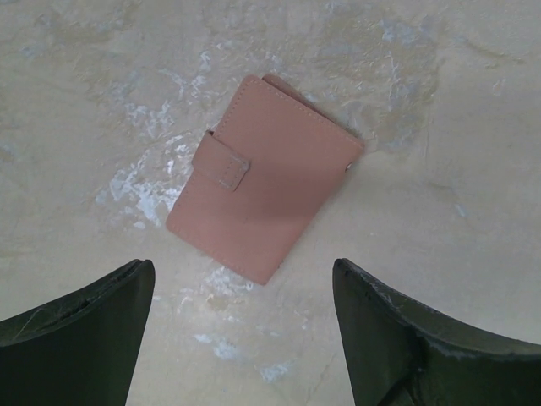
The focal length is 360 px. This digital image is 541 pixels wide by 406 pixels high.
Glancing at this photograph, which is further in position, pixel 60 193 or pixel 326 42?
pixel 60 193

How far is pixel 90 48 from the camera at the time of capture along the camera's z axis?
0.232 metres

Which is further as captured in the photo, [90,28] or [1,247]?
[1,247]

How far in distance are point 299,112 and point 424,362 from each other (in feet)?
0.507

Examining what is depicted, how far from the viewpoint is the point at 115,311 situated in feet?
0.348

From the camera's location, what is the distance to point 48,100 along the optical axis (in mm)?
240

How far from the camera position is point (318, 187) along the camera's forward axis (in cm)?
20.9

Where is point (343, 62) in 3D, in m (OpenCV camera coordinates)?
(0.043, -0.083, 0.216)

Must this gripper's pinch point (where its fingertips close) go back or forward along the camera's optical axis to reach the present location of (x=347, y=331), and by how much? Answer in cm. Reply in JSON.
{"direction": "back", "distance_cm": 2.2}

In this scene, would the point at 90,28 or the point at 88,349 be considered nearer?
the point at 88,349

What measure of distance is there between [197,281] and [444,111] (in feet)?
0.615

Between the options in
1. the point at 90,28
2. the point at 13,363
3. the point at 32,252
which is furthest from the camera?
the point at 32,252

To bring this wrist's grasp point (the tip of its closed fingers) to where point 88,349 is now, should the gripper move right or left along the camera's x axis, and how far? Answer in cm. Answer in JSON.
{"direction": "left", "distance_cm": 3.4}

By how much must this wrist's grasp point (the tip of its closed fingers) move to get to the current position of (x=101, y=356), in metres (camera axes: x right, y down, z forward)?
(-0.034, 0.015, -0.051)

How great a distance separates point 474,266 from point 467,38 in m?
0.133

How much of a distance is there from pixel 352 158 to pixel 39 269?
23.3cm

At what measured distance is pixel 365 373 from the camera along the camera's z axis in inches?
4.09

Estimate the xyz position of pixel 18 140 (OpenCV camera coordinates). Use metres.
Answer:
(-0.176, -0.043, 0.247)

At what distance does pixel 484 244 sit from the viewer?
221mm

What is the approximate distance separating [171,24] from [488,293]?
257mm

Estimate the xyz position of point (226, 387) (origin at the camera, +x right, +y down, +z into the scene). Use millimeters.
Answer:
(-32, 131, 254)

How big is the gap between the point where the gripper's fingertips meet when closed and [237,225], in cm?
6.9

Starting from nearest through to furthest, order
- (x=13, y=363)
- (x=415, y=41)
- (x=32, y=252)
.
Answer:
1. (x=13, y=363)
2. (x=415, y=41)
3. (x=32, y=252)

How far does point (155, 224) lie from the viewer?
244 millimetres

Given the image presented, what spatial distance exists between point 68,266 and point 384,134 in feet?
0.763

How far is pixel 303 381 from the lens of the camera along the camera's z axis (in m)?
0.247

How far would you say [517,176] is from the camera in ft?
0.700
